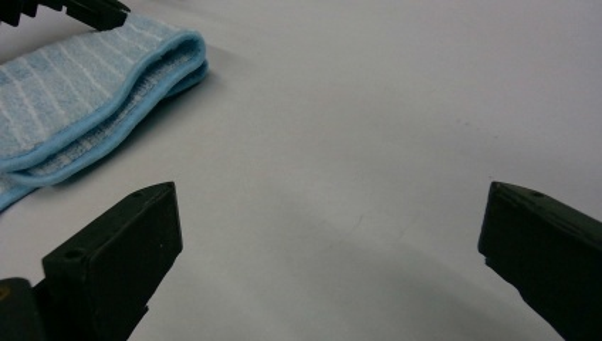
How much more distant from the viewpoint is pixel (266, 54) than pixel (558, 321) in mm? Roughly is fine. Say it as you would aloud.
One hundred sixty-seven millimetres.
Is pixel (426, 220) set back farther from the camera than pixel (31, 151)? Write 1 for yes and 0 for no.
0
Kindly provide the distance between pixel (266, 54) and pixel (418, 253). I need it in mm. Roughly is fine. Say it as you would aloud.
One hundred eighty-one millimetres.
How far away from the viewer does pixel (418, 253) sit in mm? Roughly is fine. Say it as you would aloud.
One hundred thirty-two millimetres.
